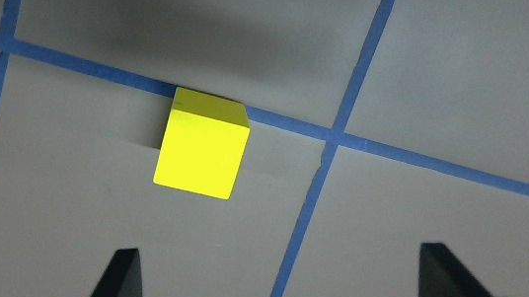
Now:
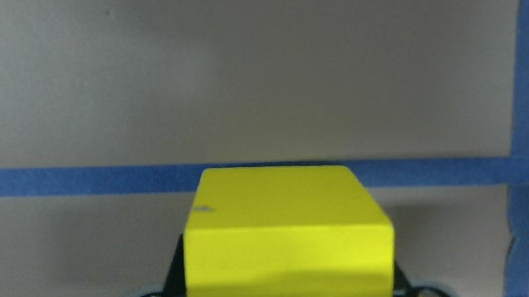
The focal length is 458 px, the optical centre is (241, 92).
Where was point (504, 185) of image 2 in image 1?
[324, 141]
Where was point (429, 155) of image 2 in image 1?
[295, 117]
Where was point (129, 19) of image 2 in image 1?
[177, 10]
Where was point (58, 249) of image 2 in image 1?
[104, 109]
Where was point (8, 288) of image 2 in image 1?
[72, 120]
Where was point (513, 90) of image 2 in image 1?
[341, 100]
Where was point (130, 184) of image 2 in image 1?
[151, 88]
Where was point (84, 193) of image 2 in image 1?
[127, 86]
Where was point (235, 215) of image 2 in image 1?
[205, 115]
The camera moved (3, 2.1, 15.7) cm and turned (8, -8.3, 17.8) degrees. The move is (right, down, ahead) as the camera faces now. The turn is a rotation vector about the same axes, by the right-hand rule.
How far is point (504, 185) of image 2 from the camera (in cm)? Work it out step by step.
Same point in image 1: (324, 141)
Lens distortion: small
Corrected for the turn = (324, 141) rotated by (-8, 8.3, -17.8) degrees = (419, 169)
Shift in x = 419 - 504 = -85 px
Pixels from centre = 419 - 241 = 178 px
Depth = (focal length × move right - pixels from centre × move ahead) / shift = (458 × 3 - 178 × 15.7) / (-85) = (1374 - 2794.6) / (-85) = -1420.6 / (-85) = 16.7 cm
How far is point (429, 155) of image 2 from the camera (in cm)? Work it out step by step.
Same point in image 1: (295, 117)
Lens distortion: small
Corrected for the turn = (295, 117) rotated by (-8, 8.3, -17.8) degrees = (380, 154)
Shift in x = 380 - 429 = -49 px
Pixels from centre = 380 - 241 = 139 px
Depth = (focal length × move right - pixels from centre × move ahead) / shift = (458 × 3 - 139 × 15.7) / (-49) = (1374 - 2182.3) / (-49) = -808.3 / (-49) = 16.5 cm
